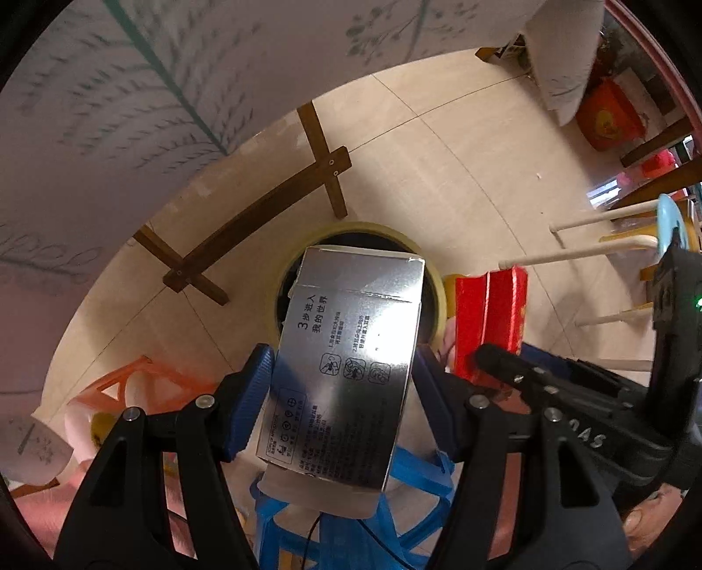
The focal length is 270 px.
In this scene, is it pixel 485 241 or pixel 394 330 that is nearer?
pixel 394 330

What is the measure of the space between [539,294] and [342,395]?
0.806m

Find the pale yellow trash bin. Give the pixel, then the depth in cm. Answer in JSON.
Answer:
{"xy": [439, 281], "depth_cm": 37.5}

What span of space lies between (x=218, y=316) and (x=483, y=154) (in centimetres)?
89.3

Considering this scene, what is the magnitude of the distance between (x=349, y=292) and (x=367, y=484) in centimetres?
9.0

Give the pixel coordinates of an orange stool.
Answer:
[132, 386]

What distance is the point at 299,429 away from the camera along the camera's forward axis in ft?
0.342

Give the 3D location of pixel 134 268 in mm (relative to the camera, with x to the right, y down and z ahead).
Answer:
(-645, -23, 644)

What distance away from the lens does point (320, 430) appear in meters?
0.103

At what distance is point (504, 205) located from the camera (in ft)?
2.252

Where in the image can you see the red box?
(487,320)

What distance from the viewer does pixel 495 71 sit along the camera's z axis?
0.761m

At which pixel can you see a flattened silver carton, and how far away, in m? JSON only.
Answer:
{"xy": [347, 373], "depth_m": 0.111}

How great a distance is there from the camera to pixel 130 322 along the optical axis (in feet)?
2.057

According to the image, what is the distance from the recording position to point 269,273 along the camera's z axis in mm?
645

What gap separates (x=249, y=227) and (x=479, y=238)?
0.579 m

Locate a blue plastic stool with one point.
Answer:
(375, 521)

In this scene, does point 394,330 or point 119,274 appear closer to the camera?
point 394,330

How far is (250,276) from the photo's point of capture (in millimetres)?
643

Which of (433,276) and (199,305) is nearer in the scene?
(433,276)

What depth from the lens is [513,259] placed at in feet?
2.101

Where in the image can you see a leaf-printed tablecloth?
[110,110]

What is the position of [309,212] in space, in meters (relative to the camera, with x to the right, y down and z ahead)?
(-0.089, -0.160, 0.662)
